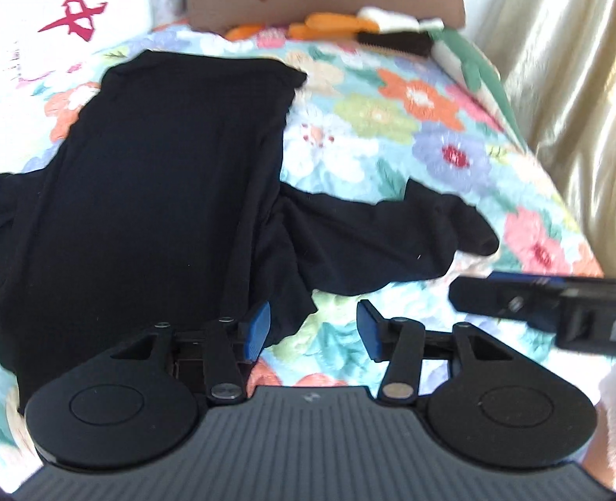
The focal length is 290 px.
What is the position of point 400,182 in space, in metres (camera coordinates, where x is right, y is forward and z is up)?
(0.112, 0.336, 0.082)

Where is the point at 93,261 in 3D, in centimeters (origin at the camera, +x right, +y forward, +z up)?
(-18.6, 20.5, -1.2)

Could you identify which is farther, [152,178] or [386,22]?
[386,22]

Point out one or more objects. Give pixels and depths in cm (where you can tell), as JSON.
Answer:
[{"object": "curtain", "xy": [561, 94]}, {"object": "floral quilt", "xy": [404, 125], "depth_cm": 39.4}]

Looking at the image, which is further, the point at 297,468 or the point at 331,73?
the point at 331,73

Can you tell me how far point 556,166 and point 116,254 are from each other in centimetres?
98.8

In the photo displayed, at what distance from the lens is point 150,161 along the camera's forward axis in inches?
10.51

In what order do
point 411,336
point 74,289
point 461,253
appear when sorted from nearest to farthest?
point 411,336 → point 74,289 → point 461,253

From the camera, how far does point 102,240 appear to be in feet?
0.709

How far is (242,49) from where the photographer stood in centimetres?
43.3

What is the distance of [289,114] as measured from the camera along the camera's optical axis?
36.1 centimetres

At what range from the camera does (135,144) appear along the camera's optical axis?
0.896ft

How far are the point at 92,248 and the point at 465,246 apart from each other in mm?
370

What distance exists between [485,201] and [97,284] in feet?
1.501

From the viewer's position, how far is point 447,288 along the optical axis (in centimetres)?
26.5

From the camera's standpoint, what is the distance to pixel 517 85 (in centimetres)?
62.4

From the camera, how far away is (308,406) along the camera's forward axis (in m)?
0.058

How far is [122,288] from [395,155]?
1.127ft
